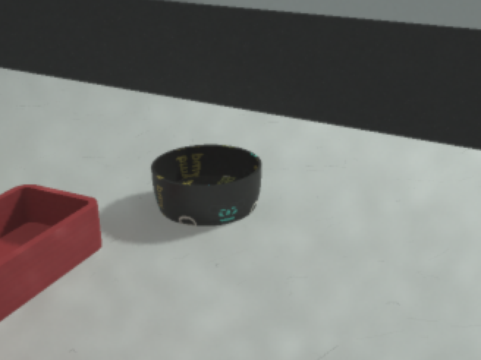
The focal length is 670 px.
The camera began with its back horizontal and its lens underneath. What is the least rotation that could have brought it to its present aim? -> 66 deg
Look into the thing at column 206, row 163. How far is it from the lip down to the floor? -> 0.8 inches
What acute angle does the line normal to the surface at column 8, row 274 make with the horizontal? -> 0 deg
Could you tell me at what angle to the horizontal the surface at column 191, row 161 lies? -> 86 deg
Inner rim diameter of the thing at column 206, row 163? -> 2.3 inches
